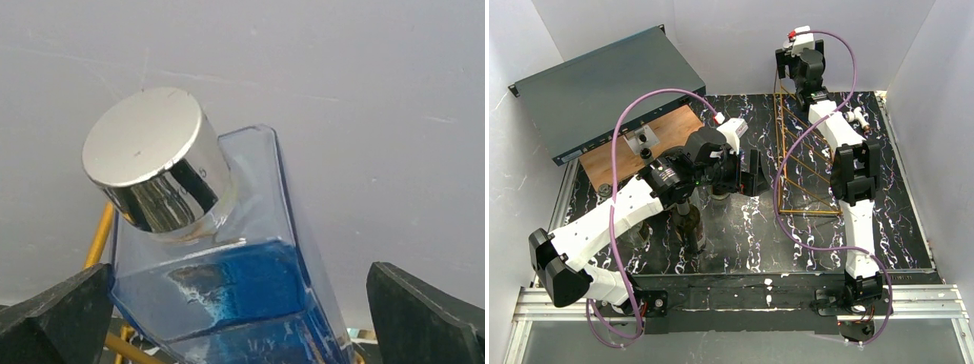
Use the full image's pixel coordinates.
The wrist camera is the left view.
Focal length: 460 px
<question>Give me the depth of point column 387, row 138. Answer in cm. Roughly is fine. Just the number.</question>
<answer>25</answer>
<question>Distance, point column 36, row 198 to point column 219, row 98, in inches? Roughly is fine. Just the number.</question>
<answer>5</answer>
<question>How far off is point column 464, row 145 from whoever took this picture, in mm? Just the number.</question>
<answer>248</answer>
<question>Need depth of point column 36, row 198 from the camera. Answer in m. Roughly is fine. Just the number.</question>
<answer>0.27</answer>
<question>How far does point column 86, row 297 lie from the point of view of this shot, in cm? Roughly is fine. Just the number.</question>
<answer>13</answer>
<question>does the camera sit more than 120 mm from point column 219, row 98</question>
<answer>yes</answer>
